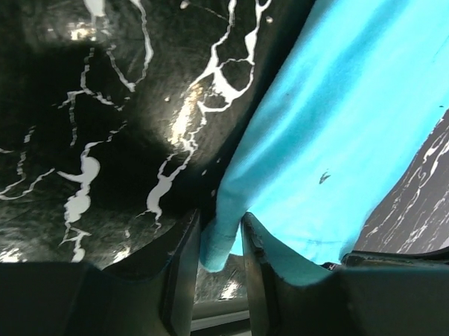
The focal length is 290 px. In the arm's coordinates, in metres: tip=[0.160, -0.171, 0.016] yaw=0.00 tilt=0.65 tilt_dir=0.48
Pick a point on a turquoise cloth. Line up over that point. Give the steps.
Turquoise cloth: pixel (367, 81)
Where the gripper would land: (216, 214)
Offset right in the image ≈ 0.101 m
Offset up in the image ≈ 0.056 m
Image right, in the arm's axes = (cos(yaw), sin(yaw)) = (cos(0.00), sin(0.00)) = (1.000, 0.000)
Image up, in the arm's axes = (-sin(yaw), cos(yaw)) = (0.000, 1.000)
Move = offset right × image right + offset up × image up = 0.101 × (1.000, 0.000) + 0.056 × (0.000, 1.000) = (0.101, 0.056) m
Goal = tip + move = (0.160, -0.171) + (0.101, 0.056) = (0.261, -0.115) m
Distance to move = √(0.101² + 0.056²) = 0.115 m
Lined up before the move (within 0.02 m)? 0.115 ≥ 0.02, so no
